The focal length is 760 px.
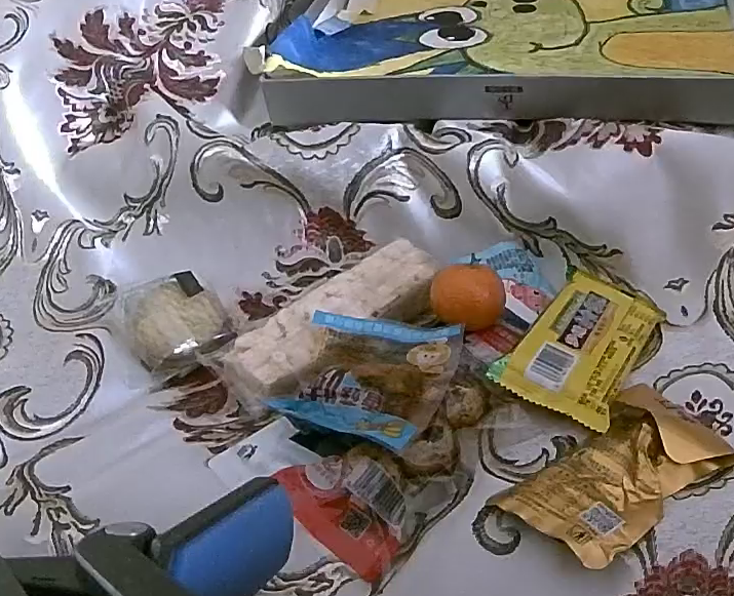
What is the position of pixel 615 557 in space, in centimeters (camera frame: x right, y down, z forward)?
(8.6, 9.4, 25.4)

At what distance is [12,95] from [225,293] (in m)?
0.23

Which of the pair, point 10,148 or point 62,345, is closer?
point 62,345

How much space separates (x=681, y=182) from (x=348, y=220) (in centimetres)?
19.1

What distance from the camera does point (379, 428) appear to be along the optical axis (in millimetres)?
294

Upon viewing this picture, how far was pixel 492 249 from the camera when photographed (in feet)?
1.39

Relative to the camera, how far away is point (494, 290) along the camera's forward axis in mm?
362

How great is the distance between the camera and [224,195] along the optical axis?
457 millimetres

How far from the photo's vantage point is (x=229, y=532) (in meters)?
0.11

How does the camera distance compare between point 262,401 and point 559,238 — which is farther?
point 559,238

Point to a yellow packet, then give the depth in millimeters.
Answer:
(579, 358), 343 millimeters

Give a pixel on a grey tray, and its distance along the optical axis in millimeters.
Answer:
(523, 102), 473 millimeters

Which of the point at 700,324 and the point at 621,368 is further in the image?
the point at 700,324

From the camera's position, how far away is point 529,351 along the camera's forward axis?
13.49 inches

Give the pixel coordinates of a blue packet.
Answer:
(369, 384)

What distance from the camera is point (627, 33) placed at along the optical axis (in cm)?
56.8

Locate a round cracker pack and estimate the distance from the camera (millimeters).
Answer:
(174, 317), 394 millimeters

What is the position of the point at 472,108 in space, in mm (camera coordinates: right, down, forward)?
(66, -123, 485)

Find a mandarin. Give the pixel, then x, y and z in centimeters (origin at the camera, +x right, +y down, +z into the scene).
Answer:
(468, 296), at (4.8, 0.0, 36.2)

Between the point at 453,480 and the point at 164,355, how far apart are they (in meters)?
0.16

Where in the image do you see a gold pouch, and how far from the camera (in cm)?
(620,481), 28.0 cm

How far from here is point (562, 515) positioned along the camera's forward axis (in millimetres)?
267

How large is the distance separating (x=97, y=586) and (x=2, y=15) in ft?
1.89
